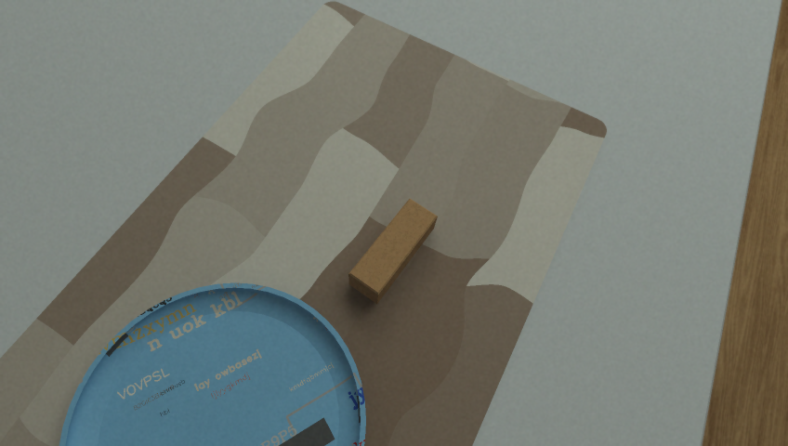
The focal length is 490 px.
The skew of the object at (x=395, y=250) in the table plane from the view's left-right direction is 55°.
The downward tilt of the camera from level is 64°.
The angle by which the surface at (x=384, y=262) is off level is 0°.
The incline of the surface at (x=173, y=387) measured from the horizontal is 0°.
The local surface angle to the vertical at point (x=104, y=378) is 64°.
